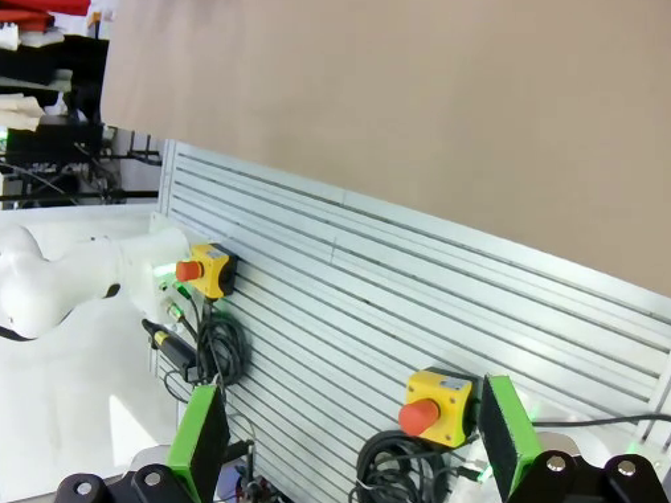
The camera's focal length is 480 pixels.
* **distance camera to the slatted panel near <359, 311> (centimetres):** 69
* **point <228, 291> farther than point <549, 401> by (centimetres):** 36
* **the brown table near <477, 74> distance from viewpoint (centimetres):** 40
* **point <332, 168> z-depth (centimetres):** 52
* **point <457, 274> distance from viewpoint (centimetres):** 58
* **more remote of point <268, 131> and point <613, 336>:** point <268, 131>
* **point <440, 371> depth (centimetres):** 61
